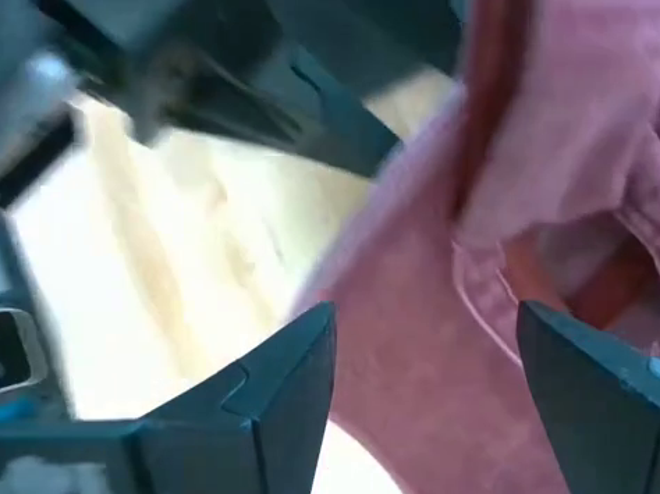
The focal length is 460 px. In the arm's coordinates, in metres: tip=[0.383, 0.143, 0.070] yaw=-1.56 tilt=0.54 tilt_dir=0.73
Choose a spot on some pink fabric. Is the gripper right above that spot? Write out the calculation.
Pink fabric: pixel (643, 152)
Where the gripper would land: (484, 307)
Error right in the image: about 0.053 m
Error up in the image: about 0.052 m
Image right, in the arm's axes = (cos(yaw), sin(yaw)) = (cos(-1.56), sin(-1.56)) = (0.011, -1.000)
Image up, in the arm's axes = (-sin(yaw), cos(yaw)) = (1.000, 0.011)
Move = error right * image right + error up * image up = 0.053 * (0.011, -1.000) + 0.052 * (1.000, 0.011) = (0.053, -0.052) m
Goal = tip + move = (0.383, 0.143) + (0.053, -0.052) = (0.436, 0.091) m
Length of the move = sqrt(0.053^2 + (-0.052)^2) = 0.074 m
Lined up (within 0.02 m)? 0.074 >= 0.02, so no
